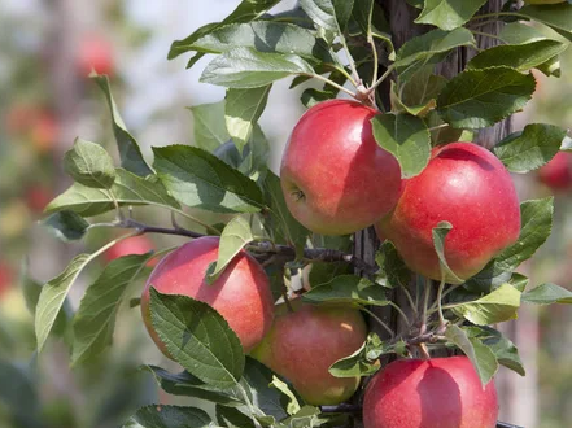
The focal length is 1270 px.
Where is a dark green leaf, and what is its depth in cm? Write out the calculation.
Location: (104, 305)
Edges: (73, 365), (132, 254)
Size in pixels = √((132 - 73)² + (365 - 254)²) = 126 px
Physical size ≈ 7.4 cm
Distance = focal length × physical size / size in pixels = 1270 × 7.4 / 126 = 74.6 cm
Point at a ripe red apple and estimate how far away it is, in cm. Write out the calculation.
Location: (457, 204)
Edges: (402, 258), (503, 167)
Size in pixels = √((503 - 402)² + (258 - 167)²) = 136 px
Physical size ≈ 7.2 cm
Distance = focal length × physical size / size in pixels = 1270 × 7.2 / 136 = 67.2 cm
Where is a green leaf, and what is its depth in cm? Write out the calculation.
Location: (257, 38)
Edges: (179, 47), (314, 36)
Size in pixels = √((314 - 179)² + (47 - 36)²) = 135 px
Physical size ≈ 7.4 cm
Distance = focal length × physical size / size in pixels = 1270 × 7.4 / 135 = 69.6 cm
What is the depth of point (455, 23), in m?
0.649
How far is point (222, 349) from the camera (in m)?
0.677
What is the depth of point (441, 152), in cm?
68.3
